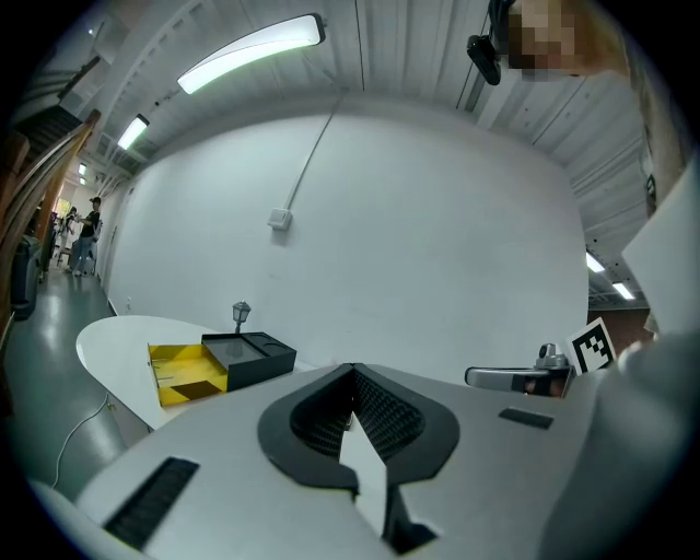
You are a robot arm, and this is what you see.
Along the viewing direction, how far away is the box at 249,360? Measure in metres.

0.376 m

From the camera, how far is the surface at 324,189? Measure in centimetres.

72.8 cm

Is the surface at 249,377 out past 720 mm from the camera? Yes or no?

no

